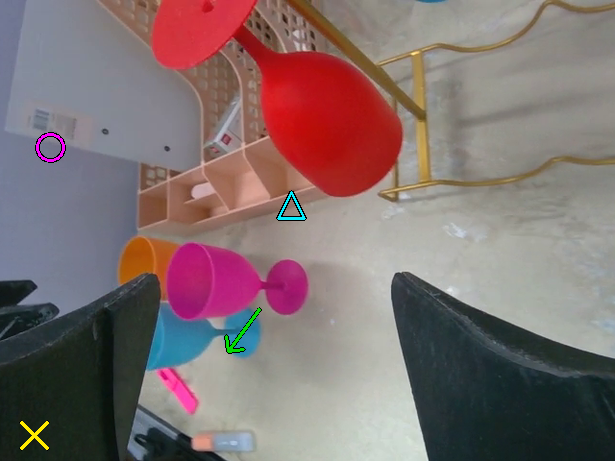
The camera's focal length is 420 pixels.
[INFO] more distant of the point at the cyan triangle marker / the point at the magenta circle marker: The point at the magenta circle marker.
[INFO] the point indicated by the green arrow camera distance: 0.617 m.
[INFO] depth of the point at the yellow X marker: 0.070 m.
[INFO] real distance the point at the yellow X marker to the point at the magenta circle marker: 0.770 m.
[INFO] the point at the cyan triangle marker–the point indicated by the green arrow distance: 0.240 m.
